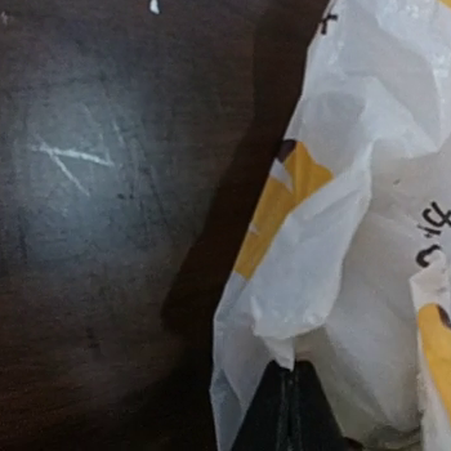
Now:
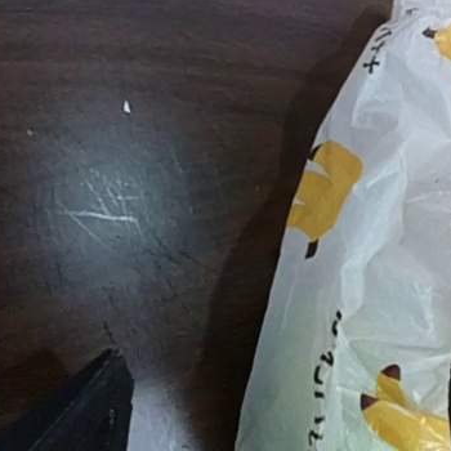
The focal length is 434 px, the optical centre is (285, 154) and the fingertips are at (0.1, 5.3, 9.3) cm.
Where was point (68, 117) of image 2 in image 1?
[67, 5]
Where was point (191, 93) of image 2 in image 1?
[242, 6]
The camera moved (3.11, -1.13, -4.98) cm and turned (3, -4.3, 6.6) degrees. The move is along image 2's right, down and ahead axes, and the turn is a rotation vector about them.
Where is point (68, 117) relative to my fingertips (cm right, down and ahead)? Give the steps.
In image 1: (67, 5)
Lens distortion: too large to triangulate
Depth by eye ≈ 14.4 cm
Right of the camera ≈ -7.9 cm
Down from the camera ≈ -1.3 cm
Offset = (right, down, depth) - fingertips = (-7.9, -1.3, 14.4) - (0.1, 5.3, 9.3) = (-8.0, -6.6, 5.1) cm
Between the fingers? no
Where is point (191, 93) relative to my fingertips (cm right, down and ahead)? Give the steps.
In image 1: (242, 6)
Lens distortion: small
Without the rotation = (242, 6) rotated by (-3, 4.3, -6.6) degrees = (260, 36)
Disparity in x = 260 - 191 = 69 px
Pixels from centre = 260 - 285 = -25 px
Depth = (focal length * move right - pixels from centre * move ahead) / disparity = (434 * 3.11 - (-25) * (-4.98)) / 69 = (1349.74 - 124.5) / 69 = 1225.24 / 69 = 17.8 cm
Right of the camera = (x - centre x) * depth / focal length = (191 - 285) * 17.8 / 434 = -3.9 cm
Down from the camera = (y - centre y) * depth / focal length = (93 - 154) * 17.8 / 434 = -2.5 cm
Offset = (right, down, depth) - fingertips = (-3.9, -2.5, 17.8) - (0.1, 5.3, 9.3) = (-4.0, -7.8, 8.5) cm
Between the fingers? no
